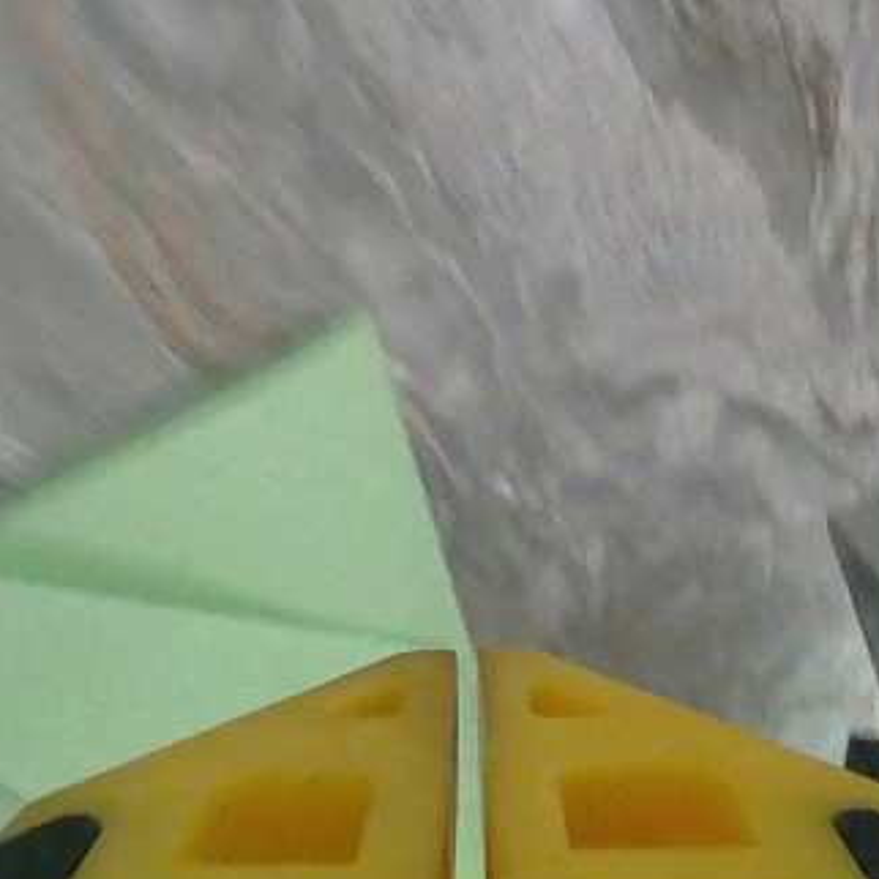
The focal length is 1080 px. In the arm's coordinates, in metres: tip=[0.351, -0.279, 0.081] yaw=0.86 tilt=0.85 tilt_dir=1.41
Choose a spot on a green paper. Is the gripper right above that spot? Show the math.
Green paper: at (244, 555)
Going straight down, the gripper lands at: (118, 558)
Offset right in the image ≈ 0.020 m
Offset up in the image ≈ -0.003 m
Image right, in the arm's axes = (cos(yaw), sin(yaw)) = (cos(0.86), sin(0.86)) = (0.652, 0.758)
Image up, in the arm's axes = (-sin(yaw), cos(yaw)) = (-0.758, 0.652)
Move = offset right × image right + offset up × image up = 0.020 × (0.652, 0.758) + (-0.003) × (-0.758, 0.652) = (0.015, 0.013) m
New position = tip + move = (0.351, -0.279) + (0.015, 0.013) = (0.366, -0.266) m
Distance to move = √(0.015² + 0.013²) = 0.01985 m
Lined up (within 0.02 m)? 0.01985 < 0.02, so yes
